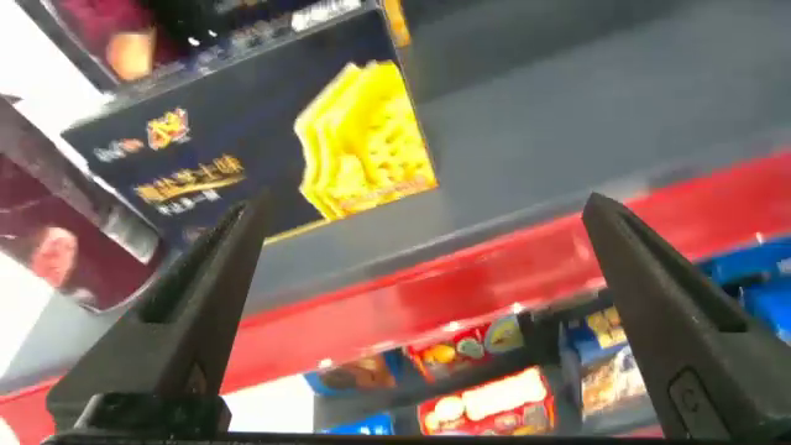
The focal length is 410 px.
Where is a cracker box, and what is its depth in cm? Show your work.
Position in the image: (446, 356)
Endpoints: (415, 364), (521, 332)
Span in pixels = √((521 - 415)² + (364 - 332)²) = 111 px
Actual span ≈ 14.1 cm
Distance from the camera = focal length × actual span / span in pixels = 410 × 14.1 / 111 = 52.1 cm
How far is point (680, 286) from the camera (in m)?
0.087
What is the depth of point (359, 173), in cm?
21.8
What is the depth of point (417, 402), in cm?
53.2
